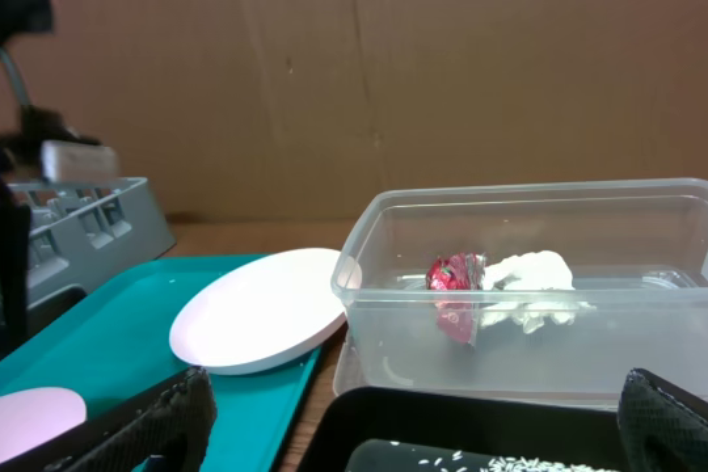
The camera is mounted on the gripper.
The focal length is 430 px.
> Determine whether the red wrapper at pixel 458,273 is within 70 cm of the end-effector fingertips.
yes
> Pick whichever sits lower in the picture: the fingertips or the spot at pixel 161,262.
In the picture, the fingertips appear lower than the spot at pixel 161,262.
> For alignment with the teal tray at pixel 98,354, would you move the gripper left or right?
Confirmed: left.
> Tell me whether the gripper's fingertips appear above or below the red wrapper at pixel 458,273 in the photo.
The gripper's fingertips appear below the red wrapper at pixel 458,273 in the photo.
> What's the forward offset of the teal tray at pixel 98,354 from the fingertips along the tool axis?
Around 24.8 cm to go.
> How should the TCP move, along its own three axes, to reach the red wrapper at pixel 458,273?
The gripper should go 4.0 cm to the right, 13.1 cm down and 28.2 cm forward.
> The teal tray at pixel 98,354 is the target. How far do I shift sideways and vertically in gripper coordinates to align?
The alignment correction needed for the teal tray at pixel 98,354 in the gripper frame is 30.7 cm to the left and 20.4 cm down.
